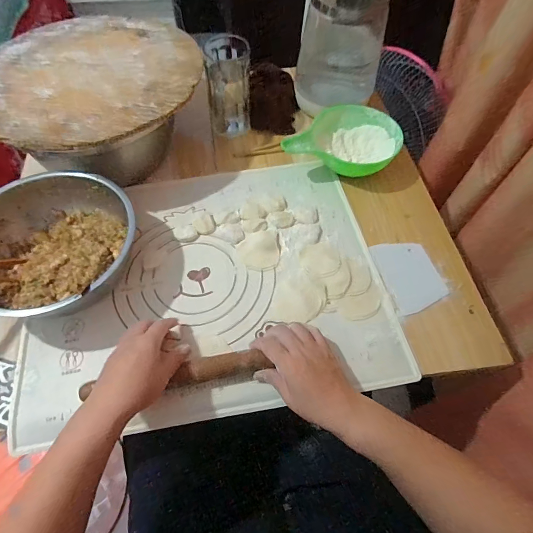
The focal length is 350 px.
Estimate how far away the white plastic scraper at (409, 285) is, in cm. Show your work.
Endpoints: (384, 244), (416, 314)
True size ≈ 11.2 cm
Size in pixels = √((416 - 384)² + (314 - 244)²) = 77 px
Depth = focal length × true size / size in pixels = 350 × 11.2 / 77 = 50.9 cm
